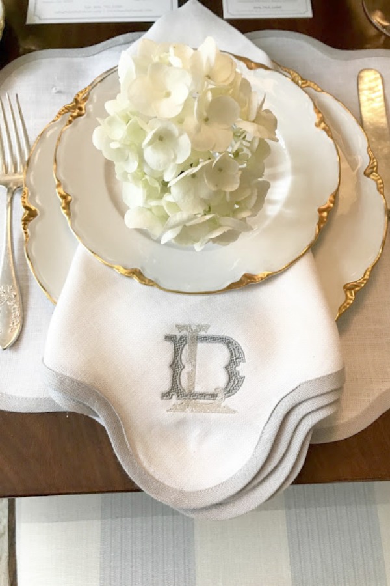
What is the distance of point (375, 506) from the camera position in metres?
0.56

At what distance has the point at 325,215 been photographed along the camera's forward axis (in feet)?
1.43

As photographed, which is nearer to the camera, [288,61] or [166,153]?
[166,153]

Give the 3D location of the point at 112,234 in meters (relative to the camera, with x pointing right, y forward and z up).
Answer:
(-0.07, 0.43, 0.05)

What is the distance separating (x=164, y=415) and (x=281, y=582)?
28 centimetres

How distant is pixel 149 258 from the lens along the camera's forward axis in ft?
1.39

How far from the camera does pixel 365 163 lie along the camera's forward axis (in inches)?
18.8

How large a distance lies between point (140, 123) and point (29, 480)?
0.30 m

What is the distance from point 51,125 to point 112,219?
125 millimetres

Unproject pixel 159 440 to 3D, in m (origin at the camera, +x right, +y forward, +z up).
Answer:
(-0.03, 0.40, -0.12)

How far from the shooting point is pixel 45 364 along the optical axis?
1.26 feet

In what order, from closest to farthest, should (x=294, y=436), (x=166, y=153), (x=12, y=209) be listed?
(x=166, y=153), (x=294, y=436), (x=12, y=209)

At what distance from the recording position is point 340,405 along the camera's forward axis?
0.40 m

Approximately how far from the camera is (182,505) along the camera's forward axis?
381 mm

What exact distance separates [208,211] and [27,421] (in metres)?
0.24

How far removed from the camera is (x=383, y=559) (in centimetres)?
54

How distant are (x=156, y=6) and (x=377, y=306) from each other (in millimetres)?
457

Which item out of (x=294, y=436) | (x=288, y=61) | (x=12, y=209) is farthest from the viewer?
(x=288, y=61)

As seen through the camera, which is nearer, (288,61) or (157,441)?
(157,441)

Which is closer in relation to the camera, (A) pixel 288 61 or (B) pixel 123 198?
(B) pixel 123 198

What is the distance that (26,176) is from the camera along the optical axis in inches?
17.9

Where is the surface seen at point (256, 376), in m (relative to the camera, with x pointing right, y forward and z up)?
(0.05, 0.40, -0.07)

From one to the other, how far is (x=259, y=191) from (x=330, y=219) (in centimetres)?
12
